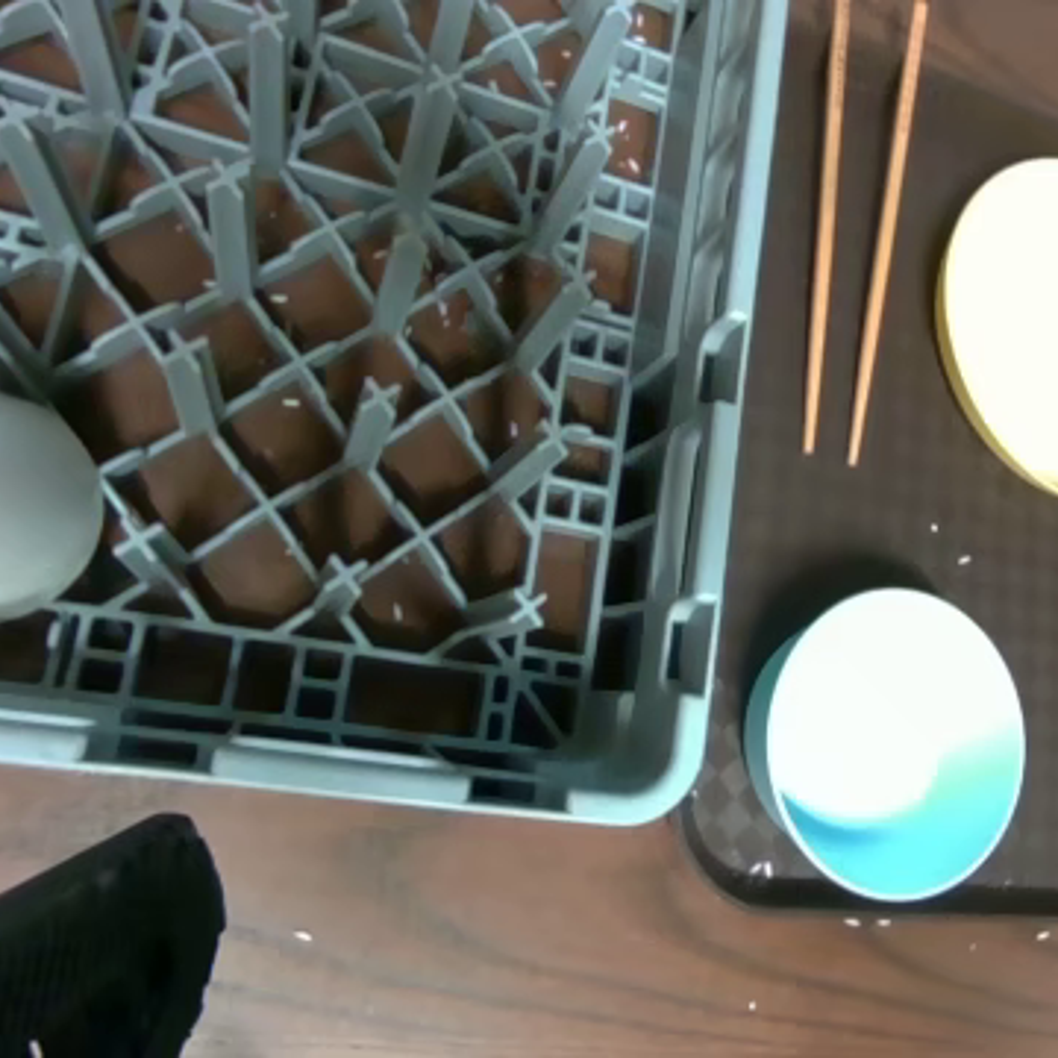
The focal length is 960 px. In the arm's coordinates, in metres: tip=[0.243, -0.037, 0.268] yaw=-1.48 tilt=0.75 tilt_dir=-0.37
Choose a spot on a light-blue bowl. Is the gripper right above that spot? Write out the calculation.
Light-blue bowl: pixel (900, 856)
Spot straight below the gripper: (403, 771)
Gap right in the picture ~ 0.210 m
Gap up in the picture ~ -0.039 m
Picture right, in the arm's axes = (cos(yaw), sin(yaw)) = (cos(-1.48), sin(-1.48)) = (0.091, -0.996)
Picture up, in the arm's axes = (-sin(yaw), cos(yaw)) = (0.996, 0.091)
Move = gap right * picture right + gap up * picture up = 0.210 * (0.091, -0.996) + (-0.039) * (0.996, 0.091) = (-0.020, -0.213) m
Goal = tip + move = (0.243, -0.037) + (-0.020, -0.213) = (0.223, -0.250) m
Length of the move = sqrt((-0.020)**2 + (-0.213)**2) = 0.214 m
Lined up (within 0.02 m)? 0.214 >= 0.02, so no
